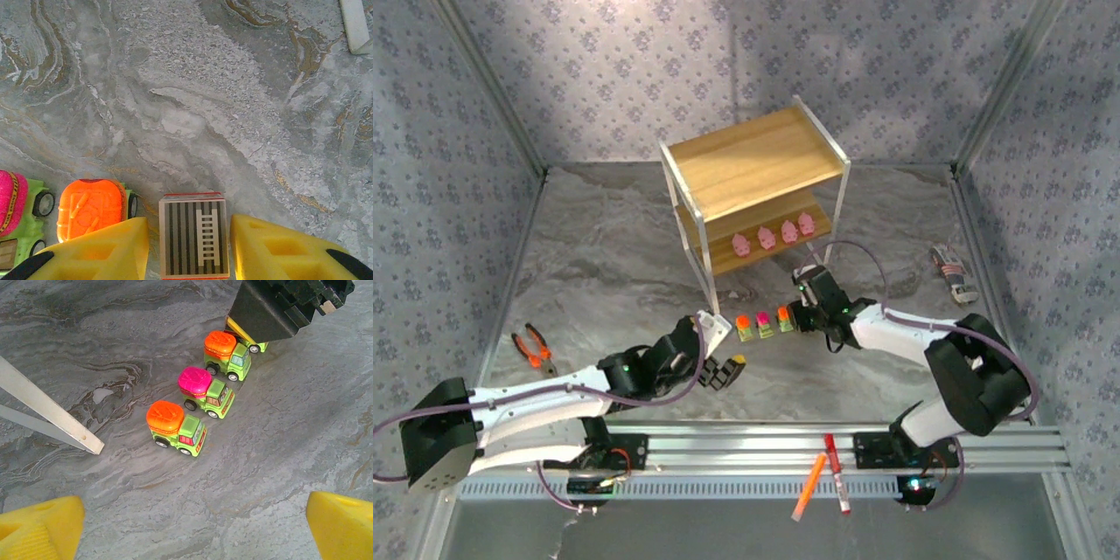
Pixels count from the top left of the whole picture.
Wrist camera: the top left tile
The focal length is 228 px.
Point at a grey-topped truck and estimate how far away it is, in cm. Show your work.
Location: (193, 242)
Endpoints: (160, 237), (227, 235)
Size in the image = √((227 − 160)² + (237 − 235)²) = 67 px
Real size ≈ 2.5 cm
Depth = focal length × real size / size in the image = 228 × 2.5 / 67 = 8.5 cm
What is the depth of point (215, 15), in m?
0.142
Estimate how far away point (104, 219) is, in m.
0.089
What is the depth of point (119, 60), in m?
0.139
